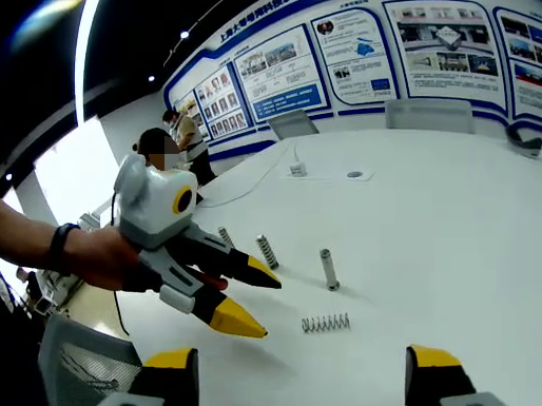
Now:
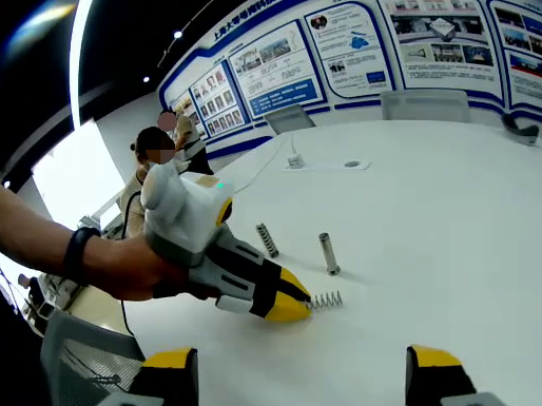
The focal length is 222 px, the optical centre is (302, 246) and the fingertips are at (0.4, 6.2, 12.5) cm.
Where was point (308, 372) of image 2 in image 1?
[308, 384]
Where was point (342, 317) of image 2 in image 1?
[341, 333]
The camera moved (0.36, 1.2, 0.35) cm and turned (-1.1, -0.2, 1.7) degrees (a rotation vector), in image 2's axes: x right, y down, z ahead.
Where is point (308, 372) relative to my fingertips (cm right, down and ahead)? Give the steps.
In image 1: (308, 384)
Lens distortion: too large to triangulate
Depth by eye ≈ 18.7 cm
Right of the camera ≈ 0.5 cm
Down from the camera ≈ 12.0 cm
From the fingertips = (right, down, depth) - fingertips = (0.5, 12.0, 18.7) - (0.4, 6.2, 12.5) = (0.1, 5.8, 6.2) cm
Would closing now pinch that exact spot? no
